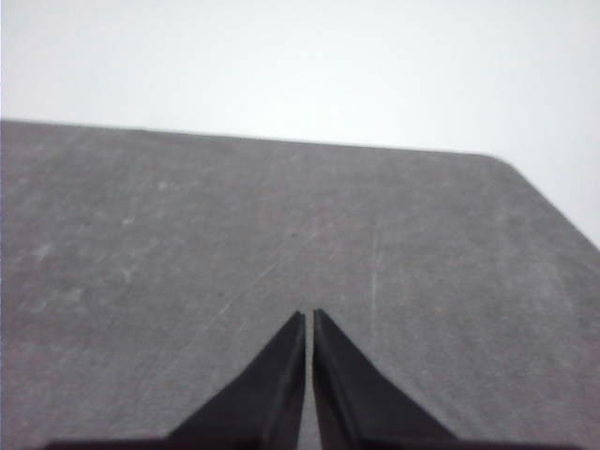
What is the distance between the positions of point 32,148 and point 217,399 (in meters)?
0.662

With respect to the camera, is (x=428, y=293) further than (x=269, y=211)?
No

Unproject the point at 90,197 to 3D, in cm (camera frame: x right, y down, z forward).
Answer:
(-26.1, -3.2, 51.2)

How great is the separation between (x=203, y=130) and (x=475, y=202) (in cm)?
44.1

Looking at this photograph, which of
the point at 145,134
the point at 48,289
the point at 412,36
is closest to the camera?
the point at 48,289

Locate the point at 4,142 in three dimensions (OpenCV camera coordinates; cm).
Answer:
(-43.7, -11.6, 61.1)

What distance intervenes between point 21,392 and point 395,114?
1.997 feet

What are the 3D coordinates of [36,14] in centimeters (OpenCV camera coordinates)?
(-39.5, -30.4, 61.3)

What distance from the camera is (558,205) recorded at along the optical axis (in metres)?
0.786

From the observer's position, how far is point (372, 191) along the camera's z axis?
23.44 inches

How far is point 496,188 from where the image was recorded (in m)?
0.640

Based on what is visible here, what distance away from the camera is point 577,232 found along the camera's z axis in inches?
21.65

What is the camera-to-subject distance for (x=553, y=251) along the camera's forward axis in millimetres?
507

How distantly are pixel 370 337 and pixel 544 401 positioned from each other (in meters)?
0.138

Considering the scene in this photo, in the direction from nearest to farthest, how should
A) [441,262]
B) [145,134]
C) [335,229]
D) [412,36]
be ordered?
[441,262]
[335,229]
[412,36]
[145,134]

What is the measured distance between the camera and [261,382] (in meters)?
0.083

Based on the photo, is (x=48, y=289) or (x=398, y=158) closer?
(x=48, y=289)

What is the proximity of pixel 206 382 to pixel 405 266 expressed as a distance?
0.781 feet

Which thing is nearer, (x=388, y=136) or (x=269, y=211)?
(x=269, y=211)

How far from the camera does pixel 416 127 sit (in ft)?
2.332

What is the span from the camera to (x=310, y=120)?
0.702 m

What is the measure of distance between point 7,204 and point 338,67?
18.93 inches

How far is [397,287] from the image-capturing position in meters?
0.423
